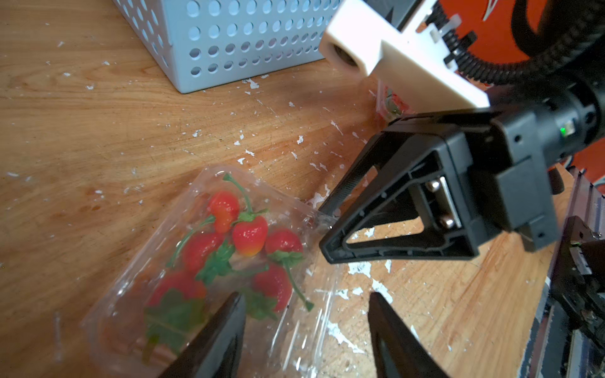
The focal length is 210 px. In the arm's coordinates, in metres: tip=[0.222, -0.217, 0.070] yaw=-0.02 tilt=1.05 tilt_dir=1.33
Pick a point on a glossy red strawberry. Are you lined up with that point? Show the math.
Glossy red strawberry: pixel (223, 205)
Going straight down, the gripper lands at: (277, 307)
Error right in the picture ≈ -0.043 m
Error up in the picture ≈ 0.060 m
Picture right, in the arm's axes = (cos(yaw), sin(yaw)) = (cos(-0.02), sin(-0.02)) = (1.000, -0.020)
Picture up, in the arm's axes = (-sin(yaw), cos(yaw)) = (0.020, 1.000)
Move = error right × picture right + error up × picture up = -0.043 × (1.000, -0.020) + 0.060 × (0.020, 1.000) = (-0.042, 0.061) m
Goal = tip + move = (0.222, -0.217) + (-0.042, 0.061) = (0.180, -0.156) m
Length of the move = √((-0.042)² + 0.061²) = 0.074 m
Lined up (within 0.02 m)? 0.074 ≥ 0.02, so no
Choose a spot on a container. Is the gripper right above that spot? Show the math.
Container: pixel (135, 345)
Going straight down, the gripper lands at: (277, 307)
Error right in the picture ≈ -0.073 m
Error up in the picture ≈ -0.016 m
Picture right, in the arm's axes = (cos(yaw), sin(yaw)) = (cos(-0.02), sin(-0.02)) = (1.000, -0.020)
Picture up, in the arm's axes = (-sin(yaw), cos(yaw)) = (0.020, 1.000)
Move = error right × picture right + error up × picture up = -0.073 × (1.000, -0.020) + (-0.016) × (0.020, 1.000) = (-0.073, -0.015) m
Goal = tip + move = (0.222, -0.217) + (-0.073, -0.015) = (0.149, -0.232) m
Length of the move = √((-0.073)² + (-0.015)²) = 0.075 m
Lined up (within 0.02 m)? 0.075 ≥ 0.02, so no
